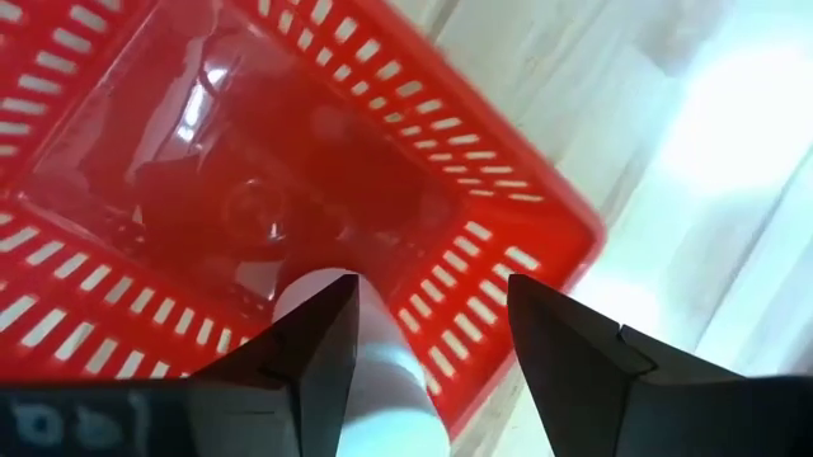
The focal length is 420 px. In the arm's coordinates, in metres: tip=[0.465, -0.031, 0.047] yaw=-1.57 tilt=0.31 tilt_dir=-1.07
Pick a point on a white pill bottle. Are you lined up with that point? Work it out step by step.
White pill bottle: at (361, 368)
Spot straight below the gripper: (394, 248)
Error right in the image ≈ -0.025 m
Error up in the image ≈ -0.008 m
Image right, in the arm's axes = (cos(yaw), sin(yaw)) = (cos(-1.57), sin(-1.57)) = (0.001, -1.000)
Image up, in the arm's axes = (-sin(yaw), cos(yaw)) = (1.000, 0.001)
Move = error right * image right + error up * image up = -0.025 * (0.001, -1.000) + (-0.008) * (1.000, 0.001) = (-0.008, 0.025) m
Target = tip + move = (0.465, -0.031) + (-0.008, 0.025) = (0.457, -0.006) m
Distance to move = sqrt((-0.008)^2 + 0.025^2) = 0.026 m
Lined up (within 0.02 m)? 0.026 >= 0.02, so no
